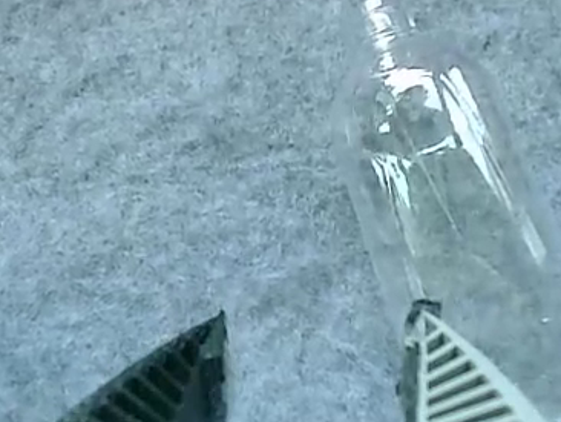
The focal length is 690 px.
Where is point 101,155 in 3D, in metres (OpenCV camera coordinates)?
(-0.050, -0.016, 0.193)

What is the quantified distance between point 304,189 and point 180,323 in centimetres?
4.9

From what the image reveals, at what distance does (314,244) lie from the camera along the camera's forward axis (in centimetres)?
18.3

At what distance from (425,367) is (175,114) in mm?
114

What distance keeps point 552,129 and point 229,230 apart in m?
0.09

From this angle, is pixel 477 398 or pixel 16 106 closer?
pixel 477 398

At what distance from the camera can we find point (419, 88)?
7.90 inches

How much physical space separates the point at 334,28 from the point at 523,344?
103 millimetres

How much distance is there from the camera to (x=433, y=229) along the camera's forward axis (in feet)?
0.61

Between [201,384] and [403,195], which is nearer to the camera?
[201,384]

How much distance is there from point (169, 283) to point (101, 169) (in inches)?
1.52

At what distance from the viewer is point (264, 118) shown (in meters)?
0.20

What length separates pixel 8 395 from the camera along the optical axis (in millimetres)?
168

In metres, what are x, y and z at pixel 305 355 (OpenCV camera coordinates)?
(0.006, 0.036, 0.173)

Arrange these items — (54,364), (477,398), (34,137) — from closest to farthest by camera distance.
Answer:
1. (477,398)
2. (54,364)
3. (34,137)

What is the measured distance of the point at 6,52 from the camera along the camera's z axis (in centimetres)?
20.6

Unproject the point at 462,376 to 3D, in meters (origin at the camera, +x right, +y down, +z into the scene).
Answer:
(0.028, 0.026, 0.108)

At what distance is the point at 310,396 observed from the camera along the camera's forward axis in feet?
0.56

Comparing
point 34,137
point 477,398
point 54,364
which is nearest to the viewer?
point 477,398

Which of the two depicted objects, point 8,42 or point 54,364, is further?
point 8,42

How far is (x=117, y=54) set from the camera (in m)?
0.20

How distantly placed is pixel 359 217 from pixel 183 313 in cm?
5.3

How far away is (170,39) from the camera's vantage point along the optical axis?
0.21 metres
